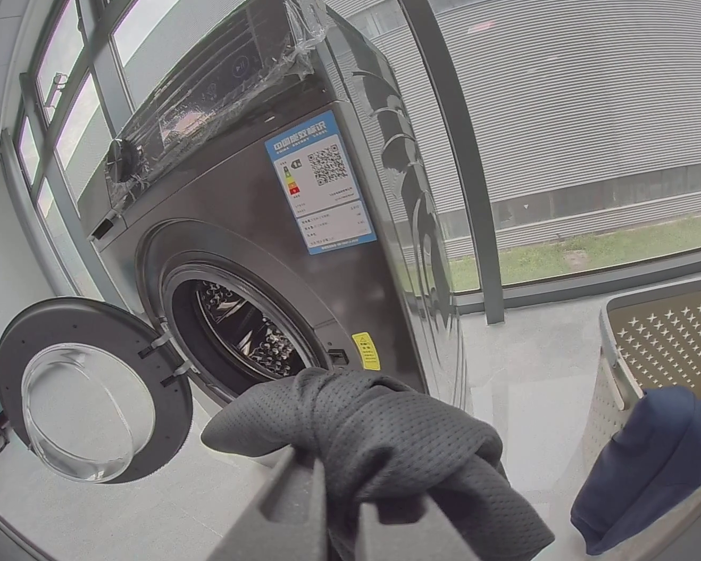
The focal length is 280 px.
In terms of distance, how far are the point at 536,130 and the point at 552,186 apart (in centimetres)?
19.7

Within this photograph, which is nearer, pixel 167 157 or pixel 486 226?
pixel 167 157

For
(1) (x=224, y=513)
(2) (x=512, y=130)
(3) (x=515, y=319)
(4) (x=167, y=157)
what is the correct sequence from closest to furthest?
(4) (x=167, y=157) < (1) (x=224, y=513) < (2) (x=512, y=130) < (3) (x=515, y=319)

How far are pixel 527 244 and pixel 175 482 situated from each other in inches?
58.53

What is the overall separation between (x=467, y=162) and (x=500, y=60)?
38.3 centimetres

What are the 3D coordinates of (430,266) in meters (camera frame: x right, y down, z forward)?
(0.109, -0.018, 0.369)

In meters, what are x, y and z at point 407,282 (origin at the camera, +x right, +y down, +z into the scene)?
(0.053, 0.002, 0.258)

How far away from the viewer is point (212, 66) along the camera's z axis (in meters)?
0.187

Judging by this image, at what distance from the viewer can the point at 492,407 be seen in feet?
2.152

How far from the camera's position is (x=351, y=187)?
0.698 ft

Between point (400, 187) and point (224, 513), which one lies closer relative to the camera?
point (400, 187)

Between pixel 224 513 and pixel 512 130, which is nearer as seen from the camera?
pixel 224 513

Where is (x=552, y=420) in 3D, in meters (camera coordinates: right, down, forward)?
(0.494, 0.341, 0.548)

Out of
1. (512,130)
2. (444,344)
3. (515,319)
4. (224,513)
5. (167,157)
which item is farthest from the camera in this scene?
(515,319)

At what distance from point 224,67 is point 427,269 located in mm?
310

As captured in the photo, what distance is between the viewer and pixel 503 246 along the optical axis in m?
0.954

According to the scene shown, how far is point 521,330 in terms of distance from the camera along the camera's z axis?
0.851 meters

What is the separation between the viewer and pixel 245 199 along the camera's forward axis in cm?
25.1

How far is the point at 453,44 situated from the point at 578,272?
92.2cm

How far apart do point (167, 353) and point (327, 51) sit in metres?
0.573

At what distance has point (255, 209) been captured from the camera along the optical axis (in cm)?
25.3

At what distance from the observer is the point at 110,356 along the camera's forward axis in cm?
41.2

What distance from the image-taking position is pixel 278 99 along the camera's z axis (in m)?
0.190
